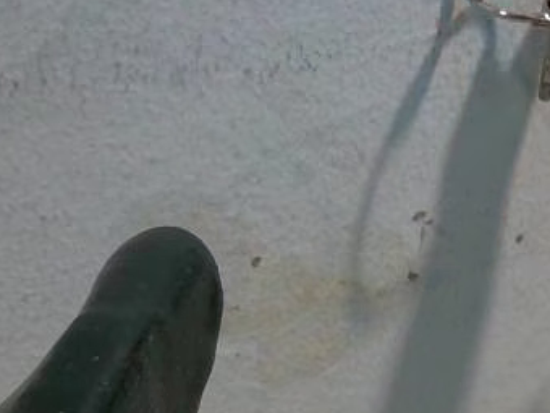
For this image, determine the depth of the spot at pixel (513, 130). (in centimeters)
The spot at pixel (513, 130) sits about 25.4 centimeters away.
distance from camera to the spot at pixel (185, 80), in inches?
Around 8.5 inches.
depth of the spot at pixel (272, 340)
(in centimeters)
Looks like 25.1 centimeters.
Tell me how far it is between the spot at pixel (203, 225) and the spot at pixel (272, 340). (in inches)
roughly 2.1 inches
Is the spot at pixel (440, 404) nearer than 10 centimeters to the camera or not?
No
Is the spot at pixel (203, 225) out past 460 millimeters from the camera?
No
